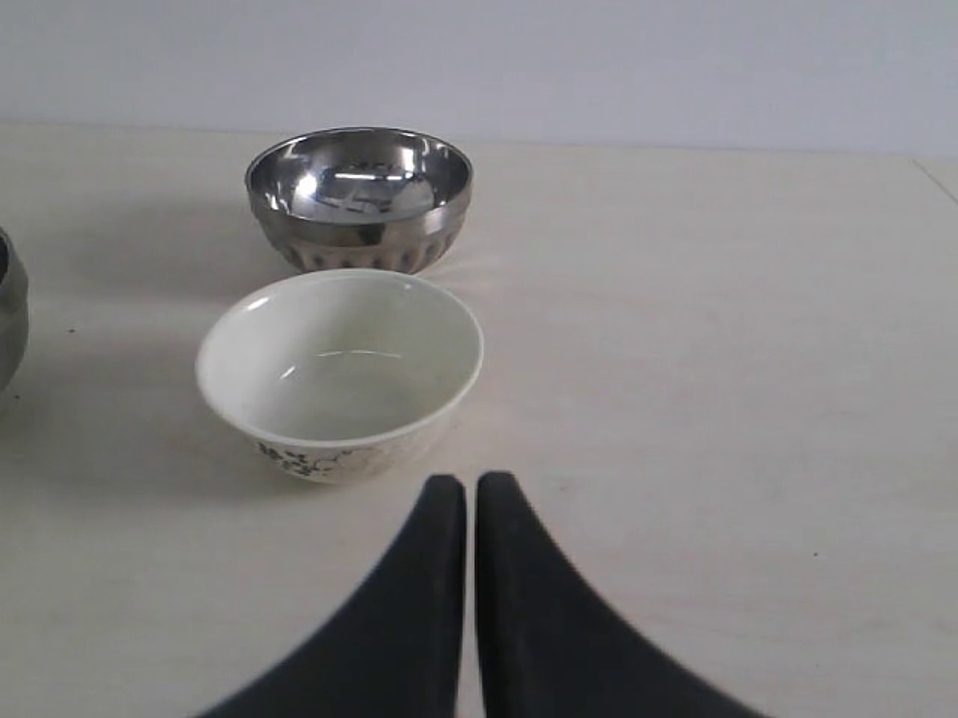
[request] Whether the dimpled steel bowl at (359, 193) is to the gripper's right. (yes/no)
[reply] No
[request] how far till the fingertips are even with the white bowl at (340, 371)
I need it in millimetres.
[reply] 259 millimetres.
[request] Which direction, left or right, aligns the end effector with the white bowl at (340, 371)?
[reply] Left, as far as I can tell.
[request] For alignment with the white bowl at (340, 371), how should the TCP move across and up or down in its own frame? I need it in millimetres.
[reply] Move the gripper 69 millimetres left and 87 millimetres down.
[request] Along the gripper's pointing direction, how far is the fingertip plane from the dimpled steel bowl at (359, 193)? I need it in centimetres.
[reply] Close to 39.1 centimetres.
